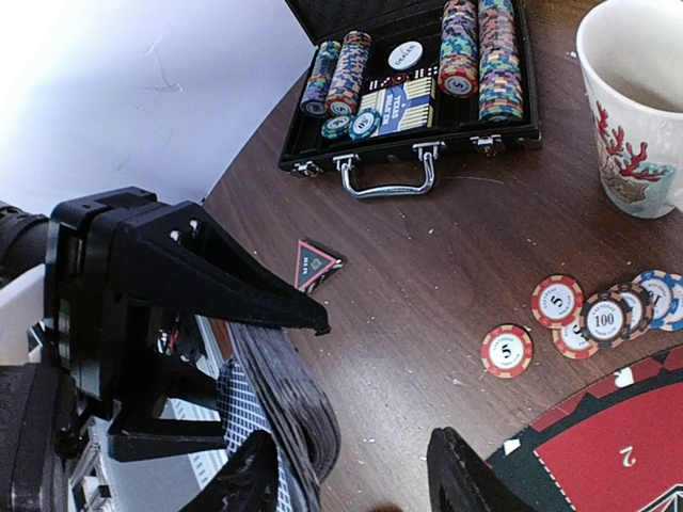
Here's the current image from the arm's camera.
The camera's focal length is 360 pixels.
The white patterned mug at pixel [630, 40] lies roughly 25.3 cm from the fingertips.
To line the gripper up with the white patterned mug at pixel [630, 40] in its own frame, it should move 16.8 cm right and 14.7 cm up.
